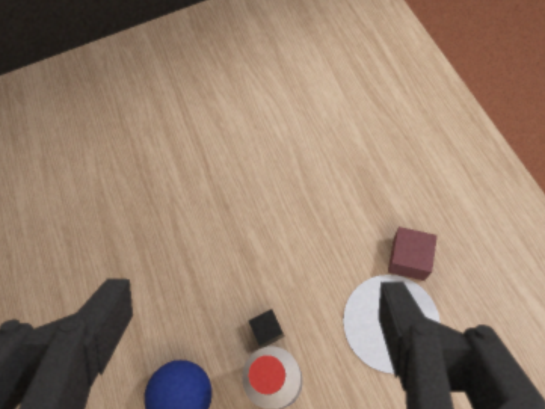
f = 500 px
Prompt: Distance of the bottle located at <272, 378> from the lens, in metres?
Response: 0.42 metres.

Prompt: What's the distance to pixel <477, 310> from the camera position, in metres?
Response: 0.56 metres.

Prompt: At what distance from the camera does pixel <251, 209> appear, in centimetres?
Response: 62 centimetres.

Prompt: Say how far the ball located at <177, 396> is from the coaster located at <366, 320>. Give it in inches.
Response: 8 inches.

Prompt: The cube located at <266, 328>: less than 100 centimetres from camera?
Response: Yes.

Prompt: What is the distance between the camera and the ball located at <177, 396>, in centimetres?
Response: 49 centimetres.

